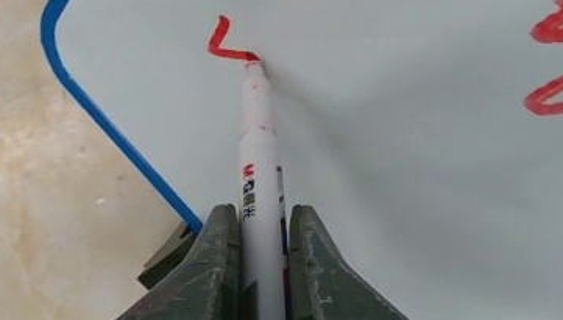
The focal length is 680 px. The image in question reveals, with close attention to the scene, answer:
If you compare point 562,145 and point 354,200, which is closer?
point 562,145

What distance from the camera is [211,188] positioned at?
22.0cm

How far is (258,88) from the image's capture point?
6.77 inches

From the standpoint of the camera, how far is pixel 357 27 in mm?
160

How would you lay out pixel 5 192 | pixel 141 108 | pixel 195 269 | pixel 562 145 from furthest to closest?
pixel 5 192 > pixel 141 108 > pixel 562 145 > pixel 195 269

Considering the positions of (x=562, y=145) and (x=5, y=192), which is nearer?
(x=562, y=145)

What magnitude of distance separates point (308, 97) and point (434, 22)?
0.04 meters

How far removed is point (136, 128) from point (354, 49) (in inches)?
3.50

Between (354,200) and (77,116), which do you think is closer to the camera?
(354,200)

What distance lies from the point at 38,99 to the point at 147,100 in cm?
6.2

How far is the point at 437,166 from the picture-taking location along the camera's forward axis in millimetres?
170

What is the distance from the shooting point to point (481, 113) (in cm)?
15.6

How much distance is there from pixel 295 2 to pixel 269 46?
0.052 ft

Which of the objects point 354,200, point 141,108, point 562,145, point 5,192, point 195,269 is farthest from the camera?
point 5,192

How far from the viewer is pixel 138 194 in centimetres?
25.6

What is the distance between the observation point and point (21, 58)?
25.0 cm

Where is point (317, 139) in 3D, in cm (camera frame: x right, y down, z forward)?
(1.0, -0.6, 18.6)

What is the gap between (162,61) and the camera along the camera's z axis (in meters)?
0.20

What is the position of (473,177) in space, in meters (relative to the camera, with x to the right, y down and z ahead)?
(0.047, 0.004, 0.167)

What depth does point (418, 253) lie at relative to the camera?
19.0cm

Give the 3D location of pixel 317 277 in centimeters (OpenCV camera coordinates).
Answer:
(0.5, 1.7, 10.0)

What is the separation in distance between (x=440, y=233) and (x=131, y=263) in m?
0.12

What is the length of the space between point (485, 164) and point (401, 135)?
0.86 inches
